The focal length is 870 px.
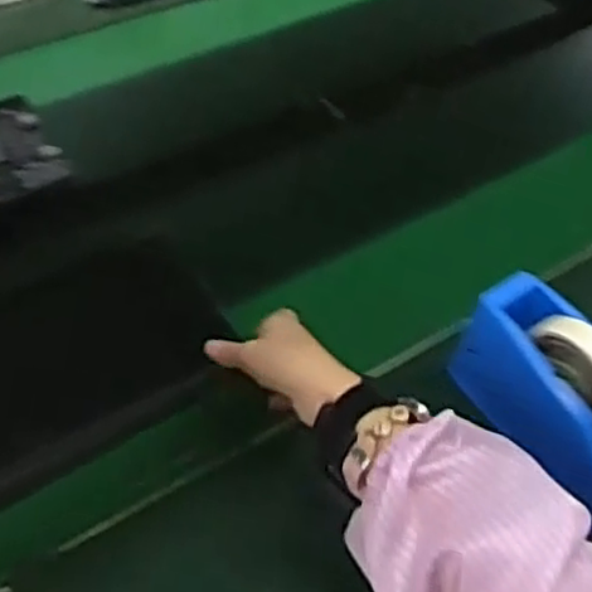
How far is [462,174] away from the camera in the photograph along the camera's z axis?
1188mm

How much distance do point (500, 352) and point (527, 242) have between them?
0.715ft

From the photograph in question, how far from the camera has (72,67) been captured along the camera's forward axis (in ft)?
3.660

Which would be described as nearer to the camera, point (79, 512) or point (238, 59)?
point (79, 512)

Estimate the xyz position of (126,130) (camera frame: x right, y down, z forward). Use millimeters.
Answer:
(-185, -183, 947)

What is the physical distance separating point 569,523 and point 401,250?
1.264ft

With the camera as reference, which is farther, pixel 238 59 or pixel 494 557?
pixel 238 59

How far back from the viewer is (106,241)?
85.9 centimetres

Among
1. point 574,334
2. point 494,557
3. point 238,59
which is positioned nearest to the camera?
point 494,557

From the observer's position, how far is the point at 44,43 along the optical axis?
111.8cm

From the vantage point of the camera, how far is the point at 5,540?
2.102 ft

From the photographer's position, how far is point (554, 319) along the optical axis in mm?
634

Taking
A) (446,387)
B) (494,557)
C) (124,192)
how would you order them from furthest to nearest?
(124,192)
(446,387)
(494,557)

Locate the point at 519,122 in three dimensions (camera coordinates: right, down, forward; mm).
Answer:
(312, -241, 1167)

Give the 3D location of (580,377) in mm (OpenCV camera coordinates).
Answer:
(204, 57, 621)

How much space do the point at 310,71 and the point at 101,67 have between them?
30.9 centimetres

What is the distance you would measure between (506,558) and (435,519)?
0.047m

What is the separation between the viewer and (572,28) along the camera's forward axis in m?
1.131

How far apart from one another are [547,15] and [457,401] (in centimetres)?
64.0

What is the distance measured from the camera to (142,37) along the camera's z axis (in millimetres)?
1140

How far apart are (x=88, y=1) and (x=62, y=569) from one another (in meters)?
0.781

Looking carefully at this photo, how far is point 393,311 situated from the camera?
2.518ft

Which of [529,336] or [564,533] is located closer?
[564,533]
